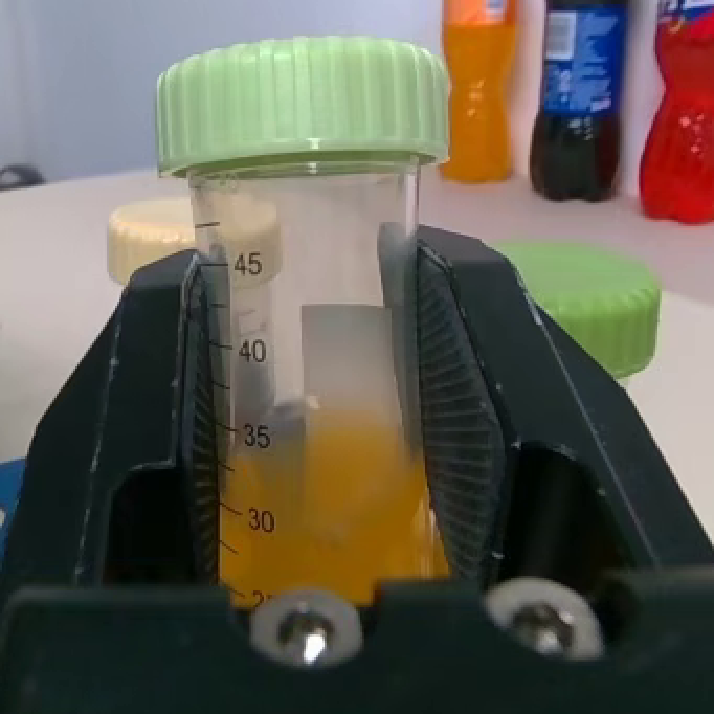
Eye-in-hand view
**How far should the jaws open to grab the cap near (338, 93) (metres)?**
0.013 m.

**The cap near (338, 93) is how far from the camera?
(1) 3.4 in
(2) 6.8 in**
1

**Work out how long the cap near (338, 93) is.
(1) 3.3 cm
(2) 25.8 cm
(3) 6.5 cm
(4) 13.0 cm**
1

